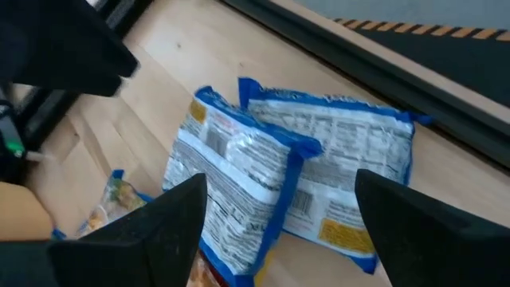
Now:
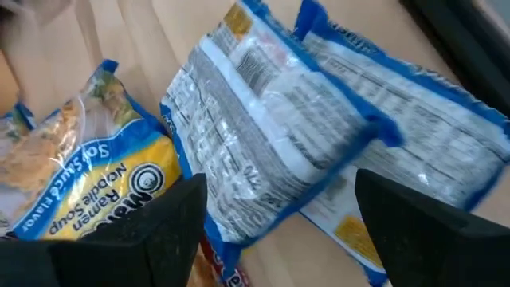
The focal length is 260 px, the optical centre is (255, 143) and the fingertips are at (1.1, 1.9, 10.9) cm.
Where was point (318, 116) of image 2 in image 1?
[261, 156]
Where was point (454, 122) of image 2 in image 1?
[366, 124]
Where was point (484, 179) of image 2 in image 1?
[406, 155]
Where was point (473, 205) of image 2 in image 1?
[407, 178]
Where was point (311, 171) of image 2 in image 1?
[270, 195]
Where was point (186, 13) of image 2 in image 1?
[164, 116]
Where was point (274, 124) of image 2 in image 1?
[238, 171]
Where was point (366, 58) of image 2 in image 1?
[294, 103]
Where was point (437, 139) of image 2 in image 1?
[359, 140]
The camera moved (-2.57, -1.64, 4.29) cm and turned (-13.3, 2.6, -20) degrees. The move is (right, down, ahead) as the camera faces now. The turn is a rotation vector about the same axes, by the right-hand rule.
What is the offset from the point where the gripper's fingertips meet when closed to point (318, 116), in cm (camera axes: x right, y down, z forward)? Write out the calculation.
Same point in image 1: (261, 156)
Lens distortion: small
With the camera's turn undone = (261, 156) rotated by (13.3, -2.6, 20) degrees = (255, 96)
Disparity in x = 255 - 318 = -63 px
Pixels from centre = 255 - 255 = 0 px
Depth = (focal length * move right - pixels from centre * move ahead) / disparity = (260 * (-2.57) - 0 * 4.29) / (-63) = (-668.2 - 0) / (-63) = -668.2 / (-63) = 10.6 cm
Right of the camera = (x - centre x) * depth / focal length = (318 - 255) * 10.6 / 260 = 2.6 cm
Down from the camera = (y - centre y) * depth / focal length = (116 - 143) * 10.6 / 260 = -1.1 cm
Offset = (right, down, depth) - fingertips = (2.6, -1.1, 10.6) - (1.1, 1.9, 10.9) = (1.5, -3.0, -0.3) cm
Between the fingers? no
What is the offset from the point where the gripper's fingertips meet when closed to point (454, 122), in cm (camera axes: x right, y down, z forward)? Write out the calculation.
Same point in image 1: (366, 124)
Lens distortion: small
With the camera's turn undone = (366, 124) rotated by (13.3, -2.6, 20) degrees = (366, 102)
Disparity in x = 366 - 454 = -88 px
Pixels from centre = 366 - 255 = 111 px
Depth = (focal length * move right - pixels from centre * move ahead) / disparity = (260 * (-2.57) - 111 * 4.29) / (-88) = (-668.2 - 476.19) / (-88) = -1144.39 / (-88) = 13.0 cm
Right of the camera ≈ 10.1 cm
Down from the camera ≈ -1.1 cm
Offset = (right, down, depth) - fingertips = (10.1, -1.1, 13.0) - (1.1, 1.9, 10.9) = (9.0, -3.0, 2.1) cm
Between the fingers? no
